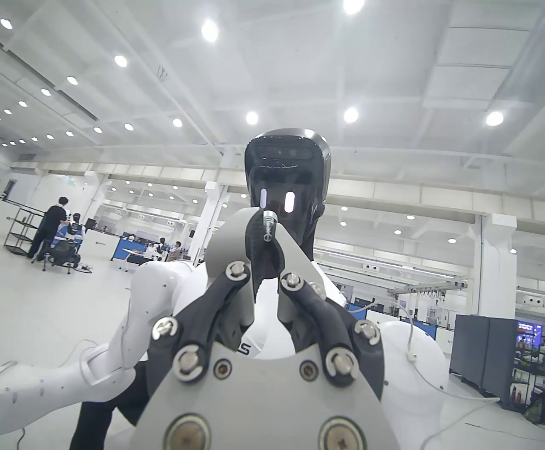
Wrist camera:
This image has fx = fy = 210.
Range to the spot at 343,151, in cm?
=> Looks like 384.2 centimeters.
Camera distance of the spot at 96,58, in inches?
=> About 127.0 inches from the camera.
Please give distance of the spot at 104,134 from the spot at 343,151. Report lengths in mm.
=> About 6243 millimeters apart.
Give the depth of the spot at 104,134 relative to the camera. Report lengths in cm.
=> Roughly 538.2 centimeters.
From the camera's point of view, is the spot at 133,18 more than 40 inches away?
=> yes
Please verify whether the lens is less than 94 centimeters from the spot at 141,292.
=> yes
